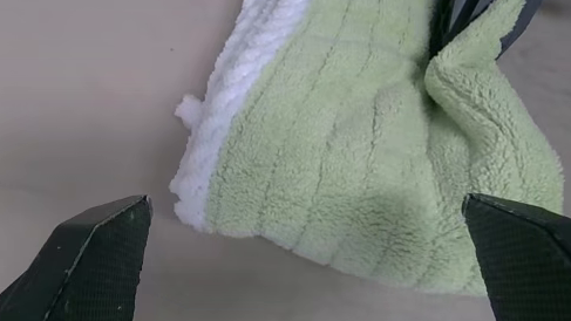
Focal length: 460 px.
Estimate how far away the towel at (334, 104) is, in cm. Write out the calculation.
Real span ≈ 10.5 cm
Endpoints: (206, 93), (534, 123)
Span in the image = √((534 - 206)² + (123 - 93)²) = 329 px
Depth = focal length · real span / span in the image = 460 · 10.5 / 329 = 14.7 cm
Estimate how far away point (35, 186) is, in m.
0.171
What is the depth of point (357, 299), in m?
0.150
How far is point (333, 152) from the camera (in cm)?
13.9
